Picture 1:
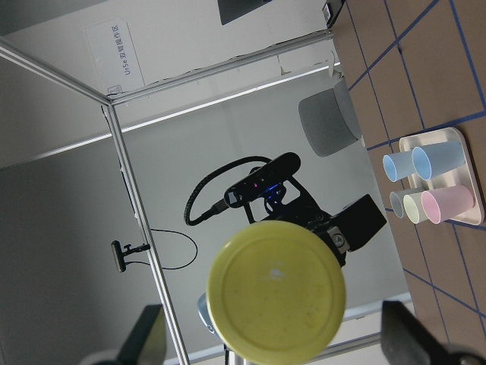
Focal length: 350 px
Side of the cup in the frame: right.
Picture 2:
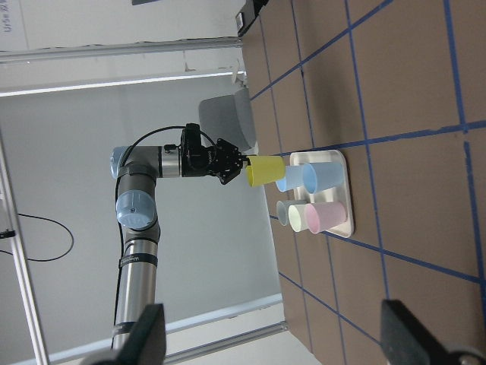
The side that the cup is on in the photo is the right.
